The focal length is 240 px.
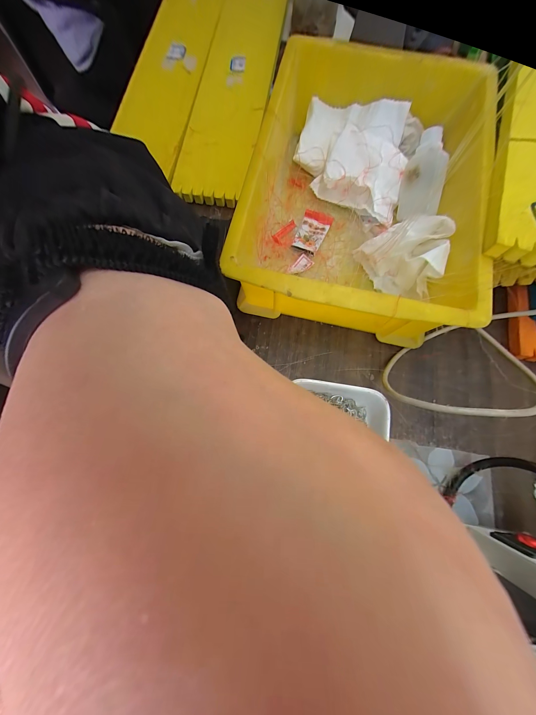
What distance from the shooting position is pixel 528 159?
0.556 ft

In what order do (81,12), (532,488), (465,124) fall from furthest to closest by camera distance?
(81,12) → (465,124) → (532,488)

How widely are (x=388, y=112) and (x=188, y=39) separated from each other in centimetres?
35.5

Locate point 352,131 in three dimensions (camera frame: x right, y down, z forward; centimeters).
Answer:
(7.9, -21.2, 22.9)

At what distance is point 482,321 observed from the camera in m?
0.154

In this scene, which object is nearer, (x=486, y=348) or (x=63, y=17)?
(x=486, y=348)

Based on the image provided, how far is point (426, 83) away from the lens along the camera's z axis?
0.697ft

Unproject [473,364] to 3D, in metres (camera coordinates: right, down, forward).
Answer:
(0.190, 0.007, 0.226)

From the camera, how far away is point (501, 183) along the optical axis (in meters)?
0.168

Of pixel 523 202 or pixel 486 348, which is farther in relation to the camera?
pixel 486 348

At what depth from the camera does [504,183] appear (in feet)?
0.543

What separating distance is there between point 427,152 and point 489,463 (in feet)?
0.879

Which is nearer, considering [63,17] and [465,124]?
[465,124]

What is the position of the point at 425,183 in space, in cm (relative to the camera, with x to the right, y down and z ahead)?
(14.4, -16.0, 22.4)

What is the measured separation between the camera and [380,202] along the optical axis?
0.786 feet

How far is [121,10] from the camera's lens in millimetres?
354

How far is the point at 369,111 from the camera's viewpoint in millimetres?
243

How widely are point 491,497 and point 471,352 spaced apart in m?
0.121

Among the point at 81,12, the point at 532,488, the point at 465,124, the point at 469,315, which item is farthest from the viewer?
the point at 81,12

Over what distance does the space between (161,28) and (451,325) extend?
63.2 cm

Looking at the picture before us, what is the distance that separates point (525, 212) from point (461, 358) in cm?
11.8

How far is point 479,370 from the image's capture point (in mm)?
225

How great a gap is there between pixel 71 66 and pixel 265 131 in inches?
27.44
